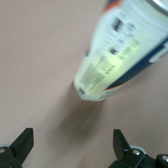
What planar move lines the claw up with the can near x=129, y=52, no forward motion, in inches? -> 2 right, 4 up
